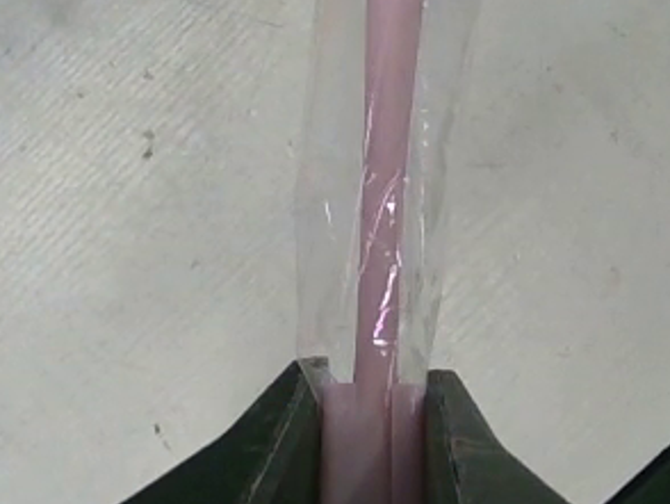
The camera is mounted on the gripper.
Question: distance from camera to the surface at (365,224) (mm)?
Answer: Roughly 134 mm

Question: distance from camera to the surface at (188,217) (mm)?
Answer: Roughly 315 mm

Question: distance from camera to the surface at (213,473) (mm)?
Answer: Roughly 96 mm

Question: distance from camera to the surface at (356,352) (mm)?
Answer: Roughly 127 mm

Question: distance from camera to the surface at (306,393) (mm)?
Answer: Roughly 123 mm

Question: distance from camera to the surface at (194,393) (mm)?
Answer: Roughly 325 mm

